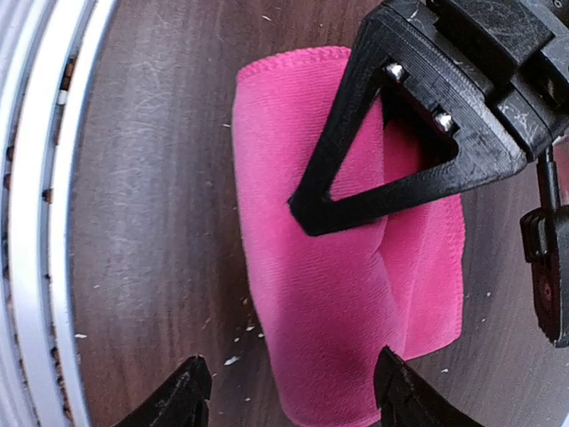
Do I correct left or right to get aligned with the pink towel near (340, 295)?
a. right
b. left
a
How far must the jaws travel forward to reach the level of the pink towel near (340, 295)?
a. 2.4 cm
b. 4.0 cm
a
